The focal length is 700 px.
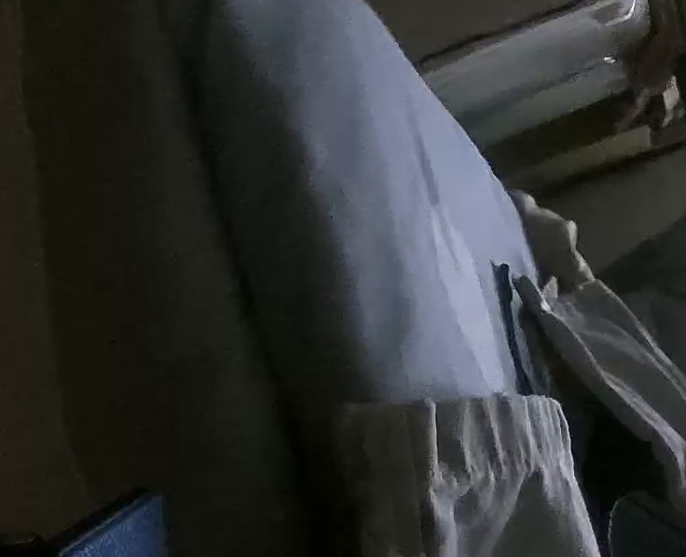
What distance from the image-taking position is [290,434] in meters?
0.202

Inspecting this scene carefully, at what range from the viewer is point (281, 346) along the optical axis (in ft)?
0.684

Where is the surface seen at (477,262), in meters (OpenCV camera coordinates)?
(0.070, -0.009, 0.358)

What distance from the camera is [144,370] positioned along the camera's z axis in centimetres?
20.1

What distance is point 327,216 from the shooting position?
0.730 feet

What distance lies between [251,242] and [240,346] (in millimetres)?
33

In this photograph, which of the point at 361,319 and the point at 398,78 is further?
the point at 398,78

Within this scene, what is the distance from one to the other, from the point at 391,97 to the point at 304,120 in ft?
0.273

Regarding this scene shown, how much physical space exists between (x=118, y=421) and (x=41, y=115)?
112 mm

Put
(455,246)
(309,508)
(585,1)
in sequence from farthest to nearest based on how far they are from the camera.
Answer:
(585,1)
(455,246)
(309,508)

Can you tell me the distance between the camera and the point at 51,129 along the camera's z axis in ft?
0.741

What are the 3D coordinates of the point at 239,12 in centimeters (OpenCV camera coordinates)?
(-3.9, -9.9, 24.3)

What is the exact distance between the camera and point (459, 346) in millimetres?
258

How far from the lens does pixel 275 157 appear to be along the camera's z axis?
22.4 centimetres

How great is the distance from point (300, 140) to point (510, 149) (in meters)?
1.062

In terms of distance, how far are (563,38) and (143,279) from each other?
2.714 feet

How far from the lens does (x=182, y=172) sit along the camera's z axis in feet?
0.715

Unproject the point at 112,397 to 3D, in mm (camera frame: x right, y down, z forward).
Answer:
(-70, 35, 201)

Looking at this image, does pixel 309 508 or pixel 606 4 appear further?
pixel 606 4

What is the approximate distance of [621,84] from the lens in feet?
3.353

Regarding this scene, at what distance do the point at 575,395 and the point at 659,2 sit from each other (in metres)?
0.767

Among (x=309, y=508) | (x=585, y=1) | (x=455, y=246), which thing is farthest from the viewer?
(x=585, y=1)

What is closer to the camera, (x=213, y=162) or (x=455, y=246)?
(x=213, y=162)
